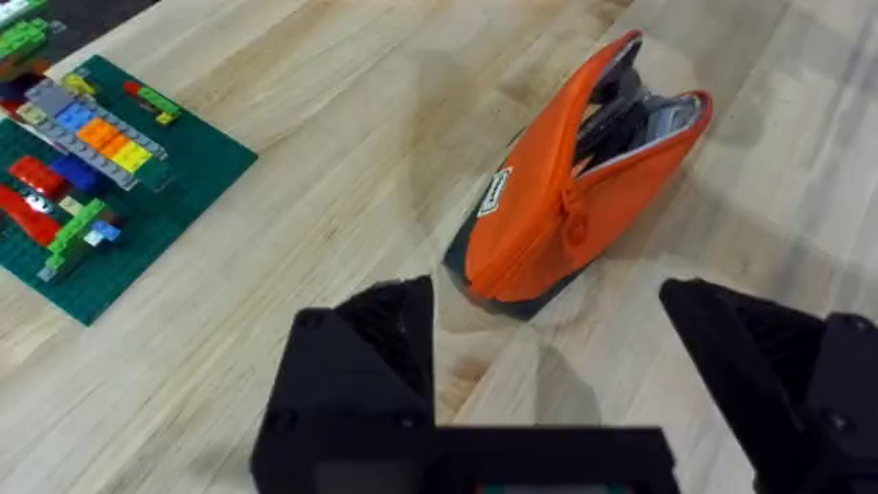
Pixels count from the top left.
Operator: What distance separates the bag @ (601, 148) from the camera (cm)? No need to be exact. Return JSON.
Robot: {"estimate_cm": 38}
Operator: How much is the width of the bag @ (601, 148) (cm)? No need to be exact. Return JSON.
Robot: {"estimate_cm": 10}
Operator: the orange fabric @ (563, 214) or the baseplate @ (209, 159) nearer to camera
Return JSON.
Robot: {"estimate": "orange fabric"}
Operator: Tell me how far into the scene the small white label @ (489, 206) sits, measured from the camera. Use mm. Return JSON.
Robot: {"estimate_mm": 338}
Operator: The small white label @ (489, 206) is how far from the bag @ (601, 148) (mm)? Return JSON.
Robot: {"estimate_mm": 111}
